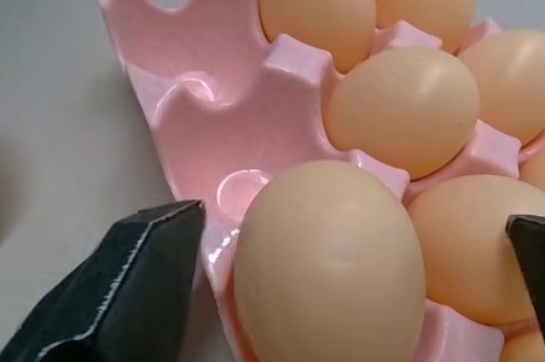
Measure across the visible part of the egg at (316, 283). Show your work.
Real size ≈ 4.0 cm
Edges: (232, 283), (424, 283)
Size in pixels = 424 - 232 = 192 px
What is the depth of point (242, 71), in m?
0.155
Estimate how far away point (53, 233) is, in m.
0.125
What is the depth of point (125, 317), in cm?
6.2
